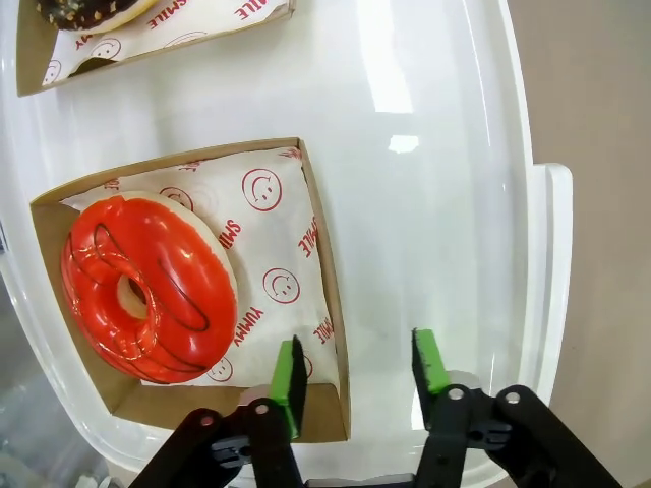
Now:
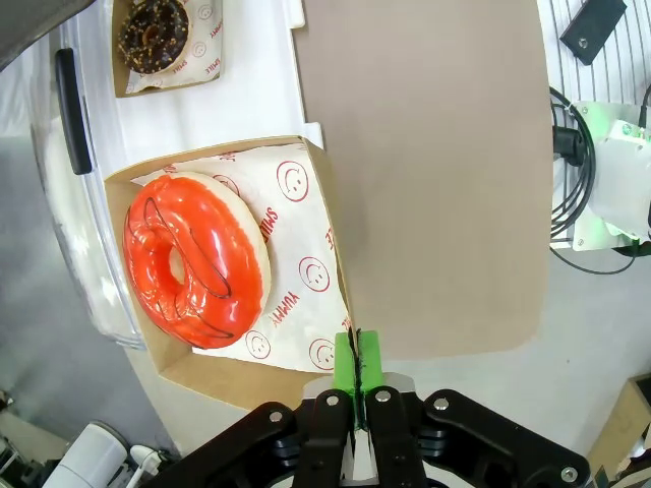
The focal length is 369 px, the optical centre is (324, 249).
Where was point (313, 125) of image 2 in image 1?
[559, 174]
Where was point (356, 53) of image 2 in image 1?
[596, 17]
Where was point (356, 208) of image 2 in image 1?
[571, 343]
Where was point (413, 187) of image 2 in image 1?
out of view
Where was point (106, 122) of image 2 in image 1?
[17, 156]
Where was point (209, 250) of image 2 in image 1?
moved
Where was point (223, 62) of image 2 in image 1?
out of view
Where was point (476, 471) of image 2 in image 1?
on the gripper
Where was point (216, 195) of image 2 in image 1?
moved
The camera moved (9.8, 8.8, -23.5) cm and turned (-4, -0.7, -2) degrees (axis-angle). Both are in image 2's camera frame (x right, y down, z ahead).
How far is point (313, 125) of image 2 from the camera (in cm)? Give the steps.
Same point in image 1: (559, 174)
Lens distortion: too large to triangulate
Depth by eye ≈ 34.5 cm
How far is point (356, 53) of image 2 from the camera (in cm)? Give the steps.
Same point in image 1: (596, 17)
Lens distortion: too large to triangulate
Depth by eye ≈ 33.6 cm
